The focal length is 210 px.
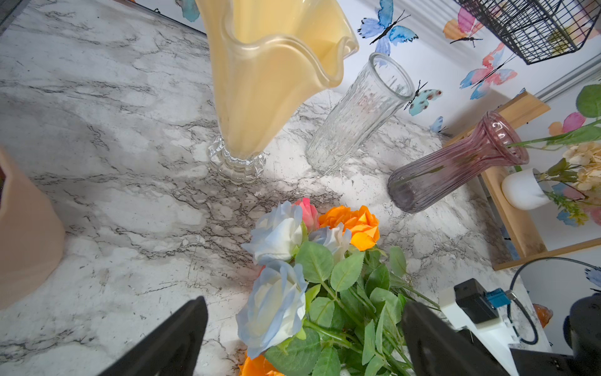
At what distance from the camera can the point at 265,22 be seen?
21.9 cm

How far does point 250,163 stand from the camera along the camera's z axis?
0.316 metres

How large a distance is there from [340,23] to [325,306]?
26.2 cm

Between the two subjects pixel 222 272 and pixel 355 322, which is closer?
pixel 355 322

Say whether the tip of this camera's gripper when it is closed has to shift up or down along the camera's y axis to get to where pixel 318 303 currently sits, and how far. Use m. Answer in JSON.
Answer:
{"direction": "down", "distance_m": 0.060}

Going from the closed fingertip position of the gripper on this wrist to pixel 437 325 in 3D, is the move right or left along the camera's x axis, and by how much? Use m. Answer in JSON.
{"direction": "right", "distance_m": 0.047}

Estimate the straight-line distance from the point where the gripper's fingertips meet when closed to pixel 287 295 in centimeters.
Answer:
8.8

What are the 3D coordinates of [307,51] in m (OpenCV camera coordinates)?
(0.003, -0.093, 0.149)

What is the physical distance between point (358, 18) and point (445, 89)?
33.3 centimetres

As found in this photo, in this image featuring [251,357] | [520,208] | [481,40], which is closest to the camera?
[251,357]

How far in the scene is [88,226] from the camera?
23.5 centimetres

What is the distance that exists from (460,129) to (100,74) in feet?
3.085

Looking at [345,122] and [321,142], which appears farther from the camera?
[321,142]

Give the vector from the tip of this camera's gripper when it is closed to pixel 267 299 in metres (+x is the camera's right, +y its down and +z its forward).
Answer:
(-0.029, 0.032, 0.078)

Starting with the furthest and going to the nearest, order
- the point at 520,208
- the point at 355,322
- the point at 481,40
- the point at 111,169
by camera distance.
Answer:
the point at 520,208 → the point at 481,40 → the point at 111,169 → the point at 355,322

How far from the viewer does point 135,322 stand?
8.72 inches

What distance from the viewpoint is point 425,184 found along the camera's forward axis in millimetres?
407

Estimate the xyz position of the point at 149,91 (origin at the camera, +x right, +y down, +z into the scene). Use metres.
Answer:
(-0.237, -0.145, 0.325)

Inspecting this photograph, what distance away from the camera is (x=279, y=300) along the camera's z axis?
0.174 m

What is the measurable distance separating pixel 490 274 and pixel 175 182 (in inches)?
27.95

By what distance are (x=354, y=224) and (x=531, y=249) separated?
54.5cm

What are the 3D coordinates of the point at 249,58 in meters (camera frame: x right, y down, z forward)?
(-0.037, -0.085, 0.143)

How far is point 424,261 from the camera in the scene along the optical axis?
1.434 ft

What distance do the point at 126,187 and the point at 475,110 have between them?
35.25 inches

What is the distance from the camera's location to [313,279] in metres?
0.205

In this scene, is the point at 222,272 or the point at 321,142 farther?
the point at 321,142

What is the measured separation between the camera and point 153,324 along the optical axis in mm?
227
